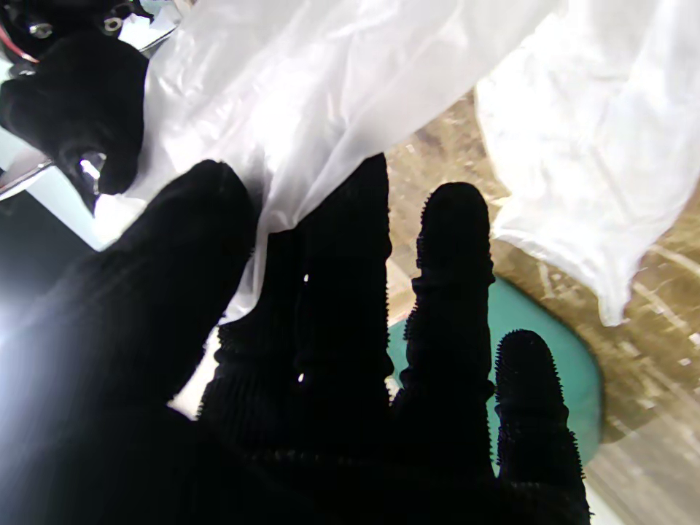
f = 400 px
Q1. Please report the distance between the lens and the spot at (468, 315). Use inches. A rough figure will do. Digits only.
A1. 4

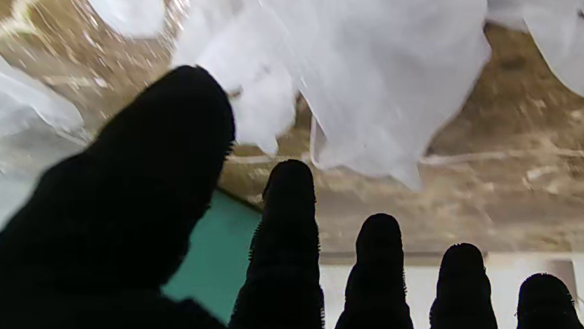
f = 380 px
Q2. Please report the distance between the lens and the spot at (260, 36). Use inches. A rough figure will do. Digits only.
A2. 7

